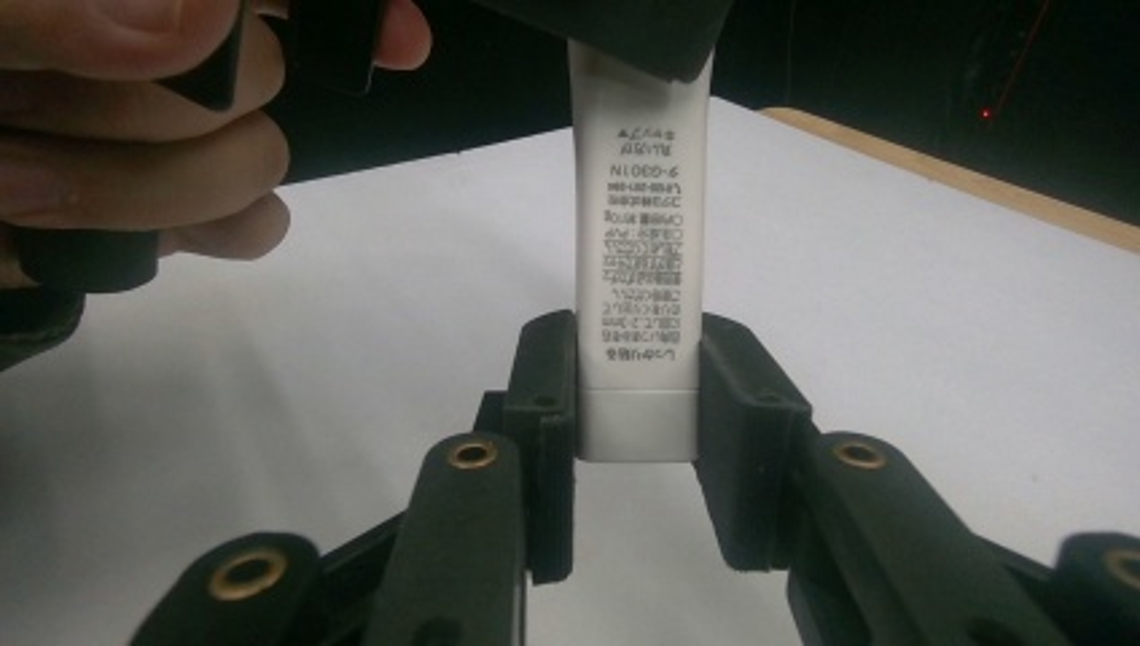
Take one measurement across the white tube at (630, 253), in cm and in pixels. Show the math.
Physical size ≈ 1.7 cm
Opposite edges: (579, 253), (700, 253)
Size in pixels = 700 − 579 = 121 px
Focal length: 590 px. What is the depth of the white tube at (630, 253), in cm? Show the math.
Distance from the camera = focal length × physical size ÷ size in pixels = 590 × 1.7 ÷ 121 = 8.3 cm
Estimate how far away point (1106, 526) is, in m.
0.178
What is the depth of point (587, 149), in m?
0.082
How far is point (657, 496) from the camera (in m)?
0.181
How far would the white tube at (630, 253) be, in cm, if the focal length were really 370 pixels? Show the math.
Distance from the camera = focal length × physical size ÷ size in pixels = 370 × 1.7 ÷ 121 = 5.2 cm
